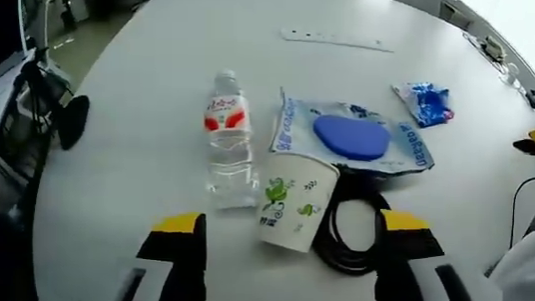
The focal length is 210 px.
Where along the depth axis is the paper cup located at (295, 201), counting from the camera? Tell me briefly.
The paper cup located at (295, 201) is at a depth of 16.5 centimetres.
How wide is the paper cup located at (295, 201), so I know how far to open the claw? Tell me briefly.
To grasp the paper cup located at (295, 201), the gripper must open about 5.9 centimetres.
